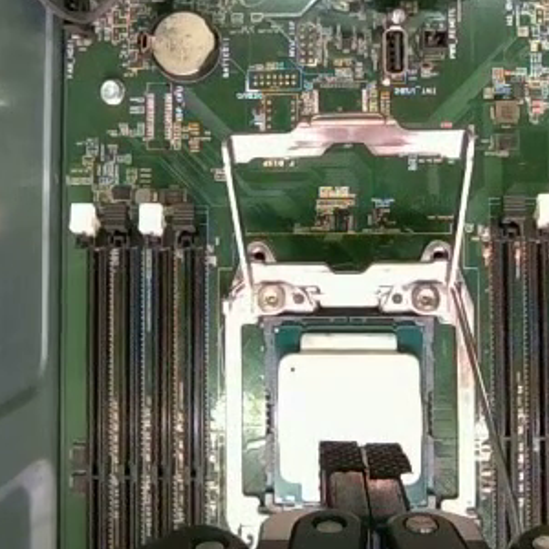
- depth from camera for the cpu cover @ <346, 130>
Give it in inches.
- Looks like 8.8 in.
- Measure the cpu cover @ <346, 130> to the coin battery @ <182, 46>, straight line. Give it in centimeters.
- roughly 5.7 cm
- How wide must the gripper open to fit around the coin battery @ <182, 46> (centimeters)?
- 2.3 cm
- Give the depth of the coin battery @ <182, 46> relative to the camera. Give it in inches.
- 8.8 in or so.
